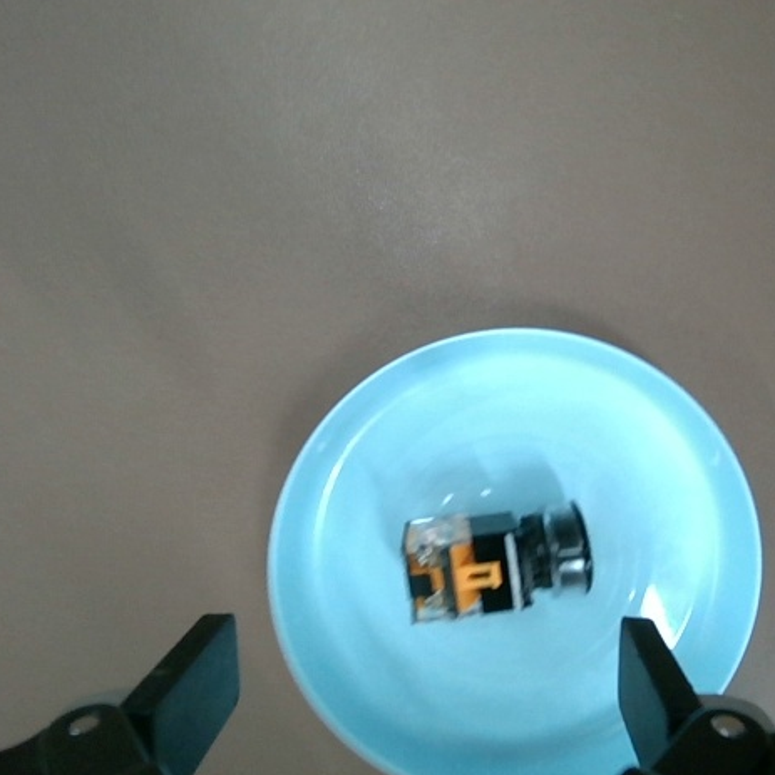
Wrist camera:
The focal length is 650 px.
**What depth would a depth sensor at the camera report for the blue plate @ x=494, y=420?**
Estimated at 256 millimeters.

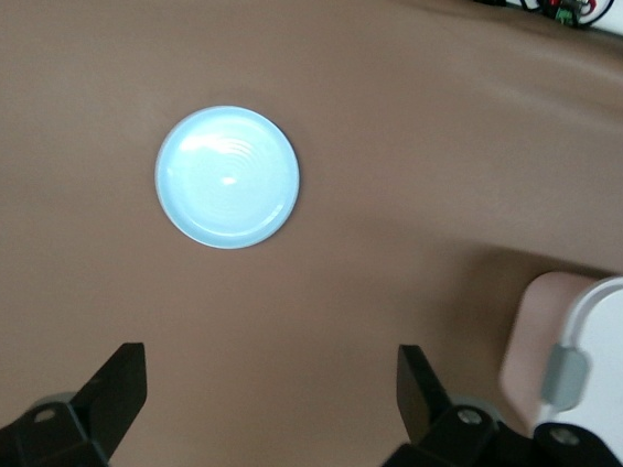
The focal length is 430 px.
**What depth would a depth sensor at the camera report for the blue plate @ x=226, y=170?**
Estimated at 574 millimeters.

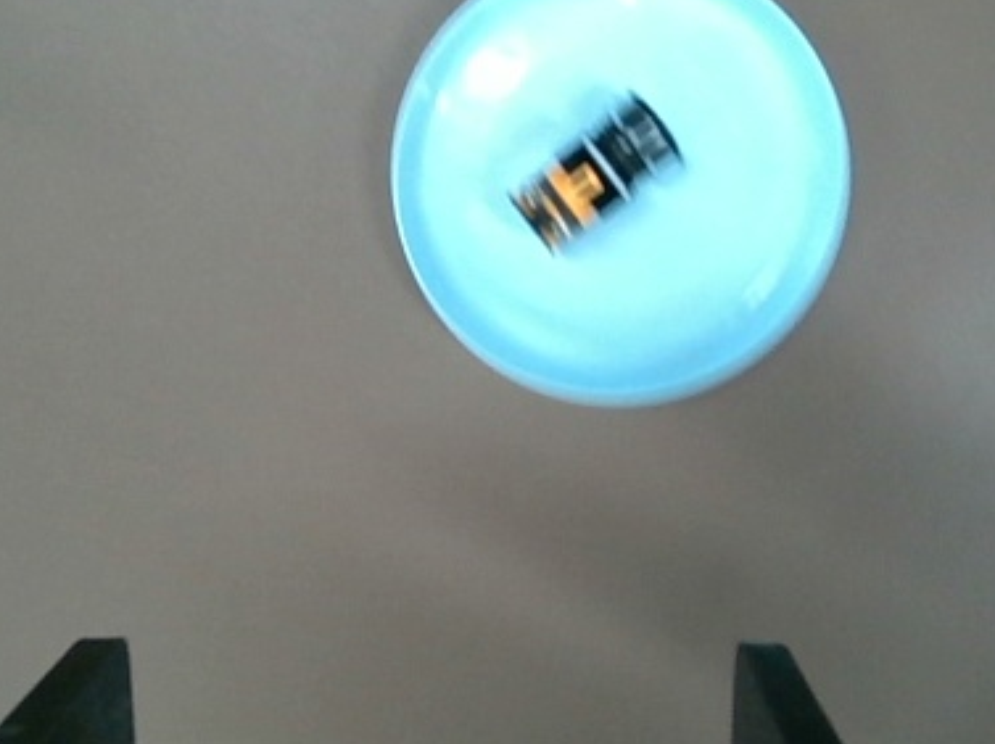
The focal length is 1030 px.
**What depth would a depth sensor at the camera report for the blue plate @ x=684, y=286?**
Estimated at 439 millimeters.

